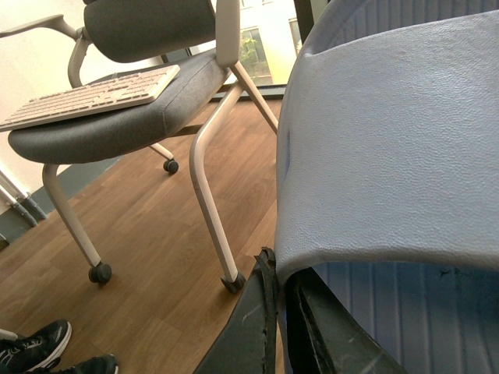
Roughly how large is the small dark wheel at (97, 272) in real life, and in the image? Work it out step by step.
Physical size ≈ 6.4 cm
Edge pixels: (89, 271), (111, 275)
Size in the image = √((111 - 89)² + (275 - 271)²) = 22 px
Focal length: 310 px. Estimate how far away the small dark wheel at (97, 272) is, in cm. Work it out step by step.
Distance from the camera = focal length · physical size / size in the image = 310 · 6.4 / 22 = 90.2 cm
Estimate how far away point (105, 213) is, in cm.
129.7
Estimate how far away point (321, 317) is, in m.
0.07
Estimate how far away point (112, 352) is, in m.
0.74
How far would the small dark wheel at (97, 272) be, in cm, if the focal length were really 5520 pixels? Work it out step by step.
Distance from the camera = focal length · physical size / size in the image = 5520 · 6.4 / 22 = 1605.8 cm
